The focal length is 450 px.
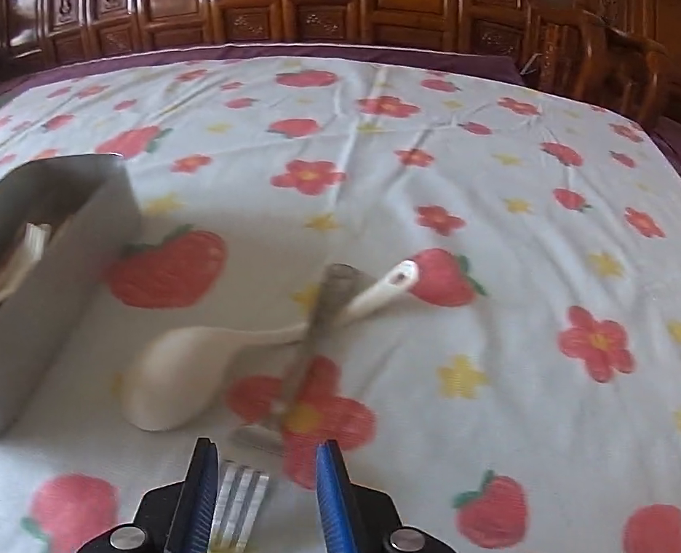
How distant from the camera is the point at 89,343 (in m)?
0.23

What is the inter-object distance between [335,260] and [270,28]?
3.820 ft

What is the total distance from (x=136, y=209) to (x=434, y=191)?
8.82 inches

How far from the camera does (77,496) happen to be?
15.9cm

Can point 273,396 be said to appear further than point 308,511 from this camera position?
Yes

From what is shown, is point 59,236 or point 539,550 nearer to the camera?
point 539,550

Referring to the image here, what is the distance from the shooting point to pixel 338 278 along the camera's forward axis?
26.4 centimetres

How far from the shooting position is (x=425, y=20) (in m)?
1.08

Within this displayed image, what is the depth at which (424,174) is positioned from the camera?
1.191 ft

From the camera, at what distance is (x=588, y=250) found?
304 mm

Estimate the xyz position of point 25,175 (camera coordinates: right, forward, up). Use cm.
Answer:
(-24.8, 29.2, 9.3)

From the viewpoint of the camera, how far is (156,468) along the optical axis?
174 millimetres

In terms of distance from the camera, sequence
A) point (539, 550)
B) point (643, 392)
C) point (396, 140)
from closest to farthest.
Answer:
1. point (539, 550)
2. point (643, 392)
3. point (396, 140)

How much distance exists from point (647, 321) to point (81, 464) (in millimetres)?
349

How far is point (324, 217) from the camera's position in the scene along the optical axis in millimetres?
313

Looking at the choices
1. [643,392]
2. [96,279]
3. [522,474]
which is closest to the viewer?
[522,474]

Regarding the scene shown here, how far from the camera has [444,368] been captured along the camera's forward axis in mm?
222

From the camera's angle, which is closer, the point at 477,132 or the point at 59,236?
the point at 59,236

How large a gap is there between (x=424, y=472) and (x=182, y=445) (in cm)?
11.0

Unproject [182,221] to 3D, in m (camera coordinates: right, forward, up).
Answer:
(-0.113, 0.311, 0.042)

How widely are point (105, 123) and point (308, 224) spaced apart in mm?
349

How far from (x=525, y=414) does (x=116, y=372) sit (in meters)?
0.21

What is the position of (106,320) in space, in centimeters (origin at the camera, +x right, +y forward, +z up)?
(-13.7, 23.9, -2.3)
